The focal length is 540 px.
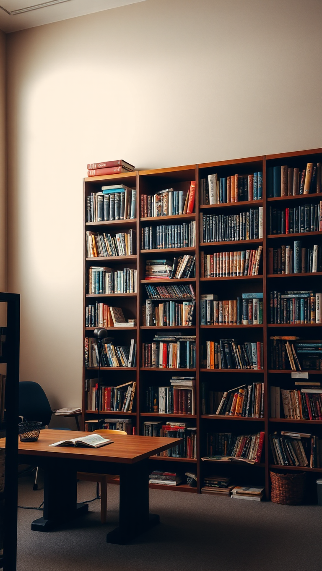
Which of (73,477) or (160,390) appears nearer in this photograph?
(73,477)

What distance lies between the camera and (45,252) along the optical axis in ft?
18.6

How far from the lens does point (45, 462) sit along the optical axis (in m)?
3.52

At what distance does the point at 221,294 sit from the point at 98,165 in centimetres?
170

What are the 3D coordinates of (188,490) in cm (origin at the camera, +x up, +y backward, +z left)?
(-175, -457, -23)

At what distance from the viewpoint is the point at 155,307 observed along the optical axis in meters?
4.92

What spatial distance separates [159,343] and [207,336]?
0.44 m

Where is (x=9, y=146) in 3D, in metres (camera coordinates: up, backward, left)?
(1.53, -5.92, 1.67)

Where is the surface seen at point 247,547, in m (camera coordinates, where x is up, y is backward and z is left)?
(-1.62, -3.33, -0.54)

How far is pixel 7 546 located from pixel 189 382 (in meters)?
2.50

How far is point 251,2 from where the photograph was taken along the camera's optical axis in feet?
16.2

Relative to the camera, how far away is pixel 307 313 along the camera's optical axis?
439cm

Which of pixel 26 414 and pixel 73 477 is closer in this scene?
pixel 73 477

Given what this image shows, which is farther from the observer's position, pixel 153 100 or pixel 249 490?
pixel 153 100

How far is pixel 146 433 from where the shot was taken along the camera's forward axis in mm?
4812

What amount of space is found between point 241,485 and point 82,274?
2.50 m

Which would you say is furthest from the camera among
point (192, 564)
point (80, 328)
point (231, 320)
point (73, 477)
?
point (80, 328)

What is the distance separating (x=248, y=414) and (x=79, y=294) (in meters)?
2.09

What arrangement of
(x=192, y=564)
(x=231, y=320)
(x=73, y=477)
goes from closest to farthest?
1. (x=192, y=564)
2. (x=73, y=477)
3. (x=231, y=320)

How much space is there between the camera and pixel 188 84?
5.16 metres

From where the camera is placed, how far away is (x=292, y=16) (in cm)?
479

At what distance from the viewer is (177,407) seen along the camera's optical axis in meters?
4.73

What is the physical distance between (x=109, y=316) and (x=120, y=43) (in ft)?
9.13
